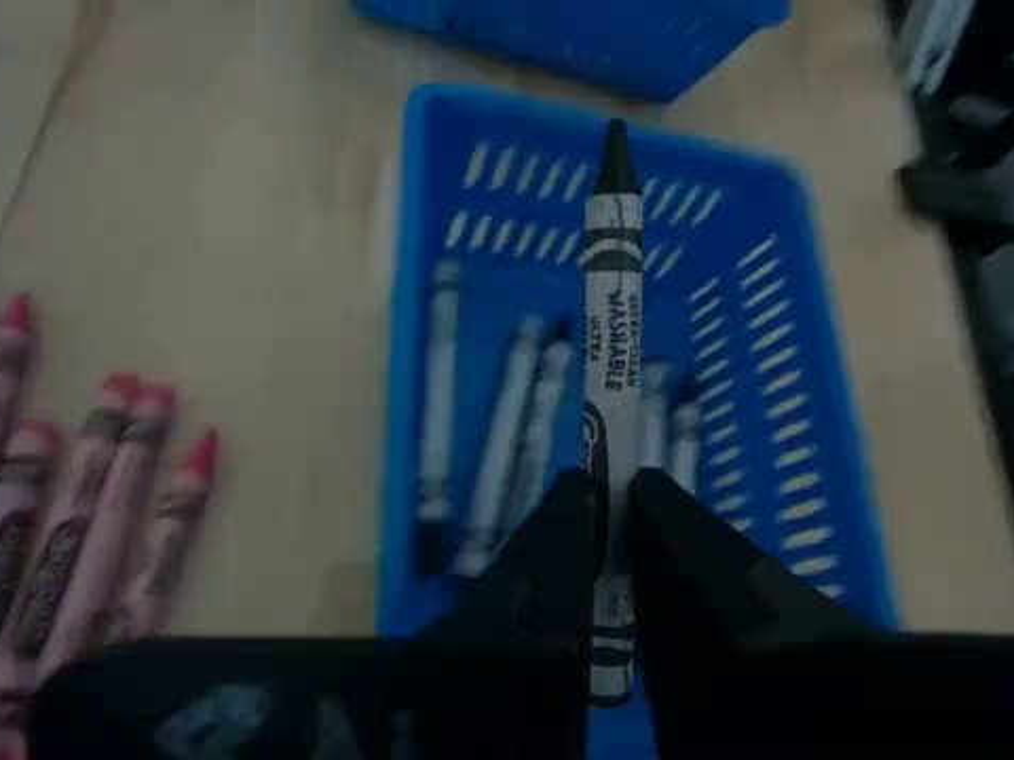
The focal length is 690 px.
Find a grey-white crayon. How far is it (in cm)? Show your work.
Position in the image: (611, 440)
Opposite edges: (613, 121), (613, 706)
Span in pixels = 706 − 121 = 585 px
True span ≈ 8.7 cm
Distance from the camera = focal length × true span ÷ span in pixels = 690 × 8.7 ÷ 585 = 10.3 cm
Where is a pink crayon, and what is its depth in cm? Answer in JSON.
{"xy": [5, 345], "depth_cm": 16.1}
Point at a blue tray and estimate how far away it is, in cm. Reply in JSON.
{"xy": [497, 148], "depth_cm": 17.8}
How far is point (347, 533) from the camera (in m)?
0.176
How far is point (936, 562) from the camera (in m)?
0.233
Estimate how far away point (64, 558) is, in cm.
14.9
